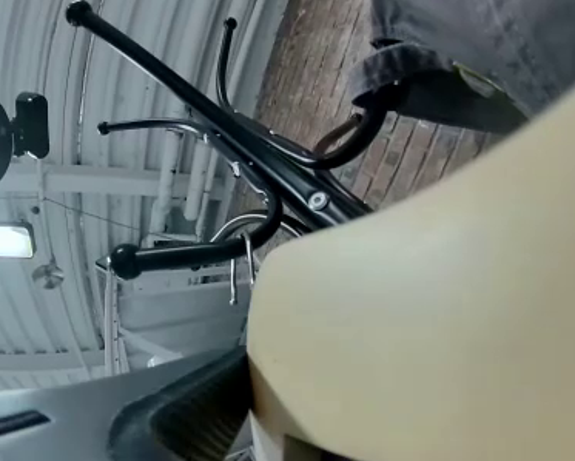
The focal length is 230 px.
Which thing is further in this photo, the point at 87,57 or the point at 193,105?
the point at 87,57

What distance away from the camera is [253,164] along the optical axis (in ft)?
0.588

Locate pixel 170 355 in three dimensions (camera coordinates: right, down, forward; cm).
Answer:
(-29.8, 32.4, 51.2)

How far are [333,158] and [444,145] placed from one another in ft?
1.748

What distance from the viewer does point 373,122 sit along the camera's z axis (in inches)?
5.32

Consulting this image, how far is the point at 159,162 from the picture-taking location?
1479mm

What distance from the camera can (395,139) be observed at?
0.618 m

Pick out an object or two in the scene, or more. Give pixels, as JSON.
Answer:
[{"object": "hanger", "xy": [514, 310]}]

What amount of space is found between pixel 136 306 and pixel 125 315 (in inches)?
2.39

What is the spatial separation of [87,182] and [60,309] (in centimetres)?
138.0

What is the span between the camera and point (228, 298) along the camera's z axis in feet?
3.128

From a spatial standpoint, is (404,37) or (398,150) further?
(398,150)

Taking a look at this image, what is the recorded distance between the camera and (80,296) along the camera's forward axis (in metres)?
1.558

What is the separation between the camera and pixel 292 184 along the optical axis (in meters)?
0.156

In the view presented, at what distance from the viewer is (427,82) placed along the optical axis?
0.373ft

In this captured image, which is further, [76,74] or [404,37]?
[76,74]

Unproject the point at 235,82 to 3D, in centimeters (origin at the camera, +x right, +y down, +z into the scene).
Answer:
(-26.0, -77.3, 107.9)

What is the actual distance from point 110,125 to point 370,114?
0.390 meters
